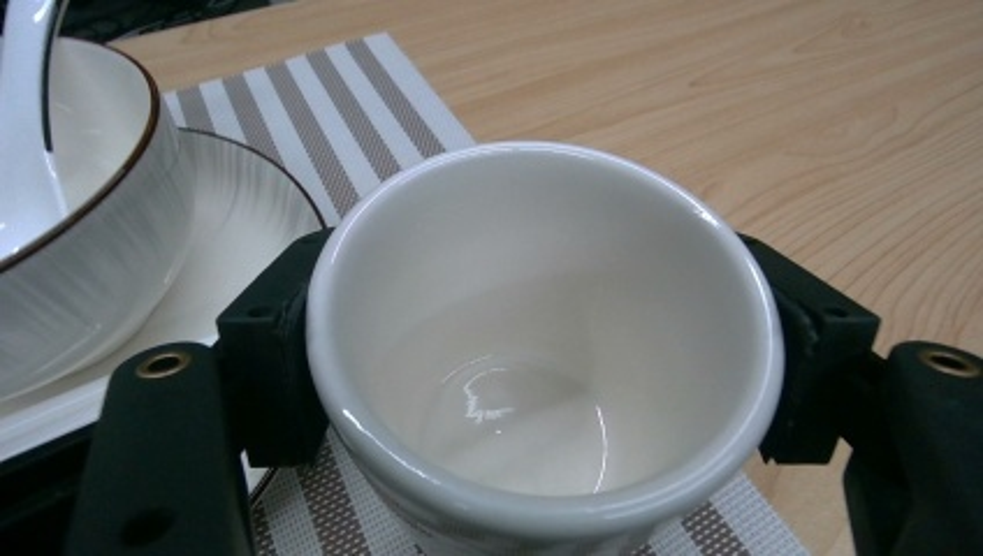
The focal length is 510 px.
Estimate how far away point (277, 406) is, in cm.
7.5
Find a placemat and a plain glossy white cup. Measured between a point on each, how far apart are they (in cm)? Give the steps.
Placemat: pixel (339, 110), depth ≈ 24.8 cm
Plain glossy white cup: pixel (543, 330), depth ≈ 12.3 cm
Difference across the image ≈ 13.0 cm
Depth difference = 24.8 - 12.3 = 12.5 cm
Straight-line distance = sqrt(difference across the image^2 + depth difference^2) = sqrt(13.0^2 + 12.5^2) = 18.0 cm
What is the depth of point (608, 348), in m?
0.113
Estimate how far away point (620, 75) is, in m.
0.269
